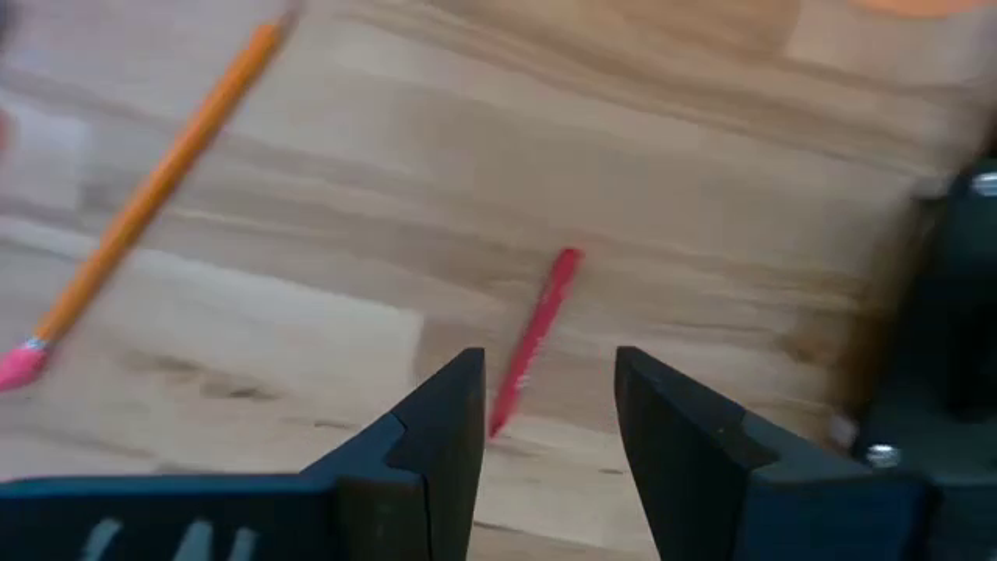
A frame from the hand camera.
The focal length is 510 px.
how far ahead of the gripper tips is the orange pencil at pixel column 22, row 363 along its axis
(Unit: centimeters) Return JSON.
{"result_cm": 8.9}

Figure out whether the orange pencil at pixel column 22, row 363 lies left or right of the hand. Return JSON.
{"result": "left"}

